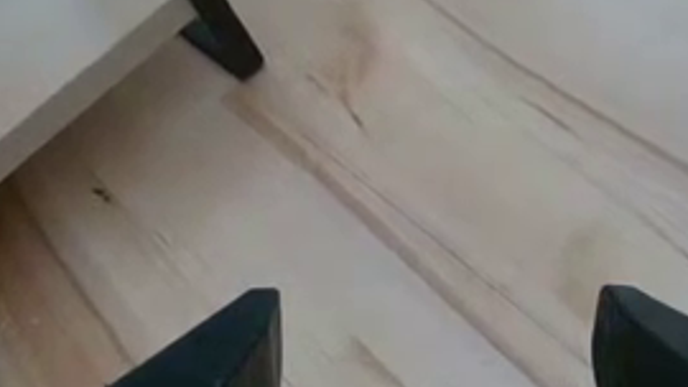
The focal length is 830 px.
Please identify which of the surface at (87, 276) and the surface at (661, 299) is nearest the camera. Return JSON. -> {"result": "surface at (661, 299)"}
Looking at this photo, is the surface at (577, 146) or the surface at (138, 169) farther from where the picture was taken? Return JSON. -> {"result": "surface at (138, 169)"}
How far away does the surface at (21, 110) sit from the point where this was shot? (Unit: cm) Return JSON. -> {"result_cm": 26.0}
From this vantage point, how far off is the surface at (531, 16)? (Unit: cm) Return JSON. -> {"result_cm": 27.1}
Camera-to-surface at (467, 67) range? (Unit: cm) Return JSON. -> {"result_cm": 26.7}
